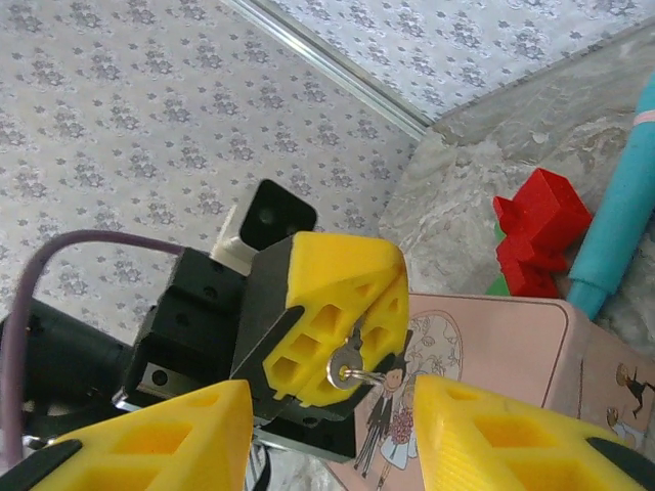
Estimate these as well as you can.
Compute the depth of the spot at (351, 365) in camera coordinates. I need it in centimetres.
The depth is 13.8 cm.
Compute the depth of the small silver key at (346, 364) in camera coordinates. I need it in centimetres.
The depth is 13.7 cm.
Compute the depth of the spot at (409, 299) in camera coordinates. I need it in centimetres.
The depth is 37.7 cm.
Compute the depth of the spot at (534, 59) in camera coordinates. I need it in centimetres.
The depth is 54.5 cm.
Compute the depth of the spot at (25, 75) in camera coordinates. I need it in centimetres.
The depth is 63.9 cm.
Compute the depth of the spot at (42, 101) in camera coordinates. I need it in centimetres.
The depth is 64.6 cm.
